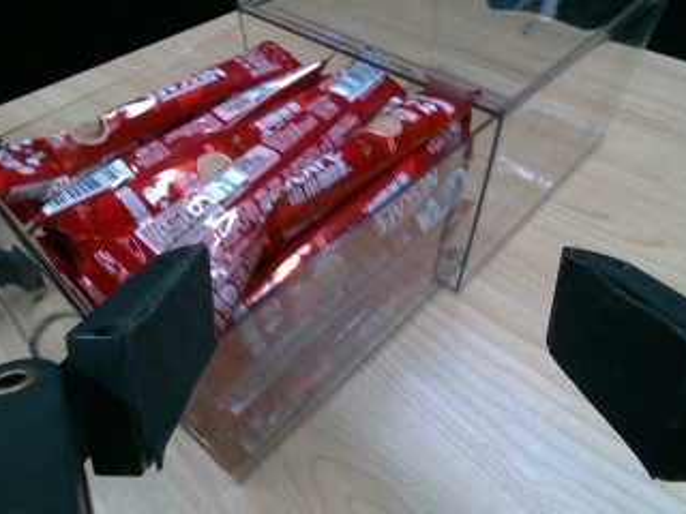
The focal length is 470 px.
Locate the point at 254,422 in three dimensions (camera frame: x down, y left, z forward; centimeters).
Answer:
(6.1, 3.3, 17.1)

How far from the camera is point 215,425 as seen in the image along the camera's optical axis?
0.153 m

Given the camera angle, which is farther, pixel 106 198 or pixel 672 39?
pixel 672 39

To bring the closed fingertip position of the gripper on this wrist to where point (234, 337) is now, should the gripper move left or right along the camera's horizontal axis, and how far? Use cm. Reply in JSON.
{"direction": "left", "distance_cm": 3.9}

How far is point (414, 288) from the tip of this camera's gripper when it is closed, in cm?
11.1

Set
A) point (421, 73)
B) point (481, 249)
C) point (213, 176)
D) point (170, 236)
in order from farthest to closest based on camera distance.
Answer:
point (481, 249) > point (421, 73) > point (213, 176) > point (170, 236)

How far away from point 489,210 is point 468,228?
14 mm

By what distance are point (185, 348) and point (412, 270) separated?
0.137 meters

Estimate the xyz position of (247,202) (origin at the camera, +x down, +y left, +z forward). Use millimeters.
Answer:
(-18, 31, 152)

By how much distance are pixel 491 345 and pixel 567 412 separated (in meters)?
0.043

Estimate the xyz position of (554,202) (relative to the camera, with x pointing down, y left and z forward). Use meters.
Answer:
(-0.035, -0.134, 0.296)

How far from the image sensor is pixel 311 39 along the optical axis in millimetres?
218

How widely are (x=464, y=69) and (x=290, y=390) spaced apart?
313 mm

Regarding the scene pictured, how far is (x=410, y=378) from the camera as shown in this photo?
0.219 m

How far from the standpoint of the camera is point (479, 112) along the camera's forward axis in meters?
0.179

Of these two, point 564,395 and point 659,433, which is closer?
point 659,433

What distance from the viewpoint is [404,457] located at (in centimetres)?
19.6

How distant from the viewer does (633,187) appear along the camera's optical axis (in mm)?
303

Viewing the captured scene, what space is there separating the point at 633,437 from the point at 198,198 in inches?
4.92

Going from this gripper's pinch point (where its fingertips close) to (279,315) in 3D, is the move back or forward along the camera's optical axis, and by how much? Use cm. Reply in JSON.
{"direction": "forward", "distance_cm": 3.1}

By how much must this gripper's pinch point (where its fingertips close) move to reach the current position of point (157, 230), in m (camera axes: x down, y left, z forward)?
(-0.014, 0.063, 0.024)

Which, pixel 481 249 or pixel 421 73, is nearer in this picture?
pixel 421 73

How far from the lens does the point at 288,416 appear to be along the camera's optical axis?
0.190m

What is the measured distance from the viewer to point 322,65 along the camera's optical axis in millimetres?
216

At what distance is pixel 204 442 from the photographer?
156 millimetres

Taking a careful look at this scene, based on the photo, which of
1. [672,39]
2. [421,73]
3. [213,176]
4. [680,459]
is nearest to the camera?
[680,459]

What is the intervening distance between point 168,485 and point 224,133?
144mm
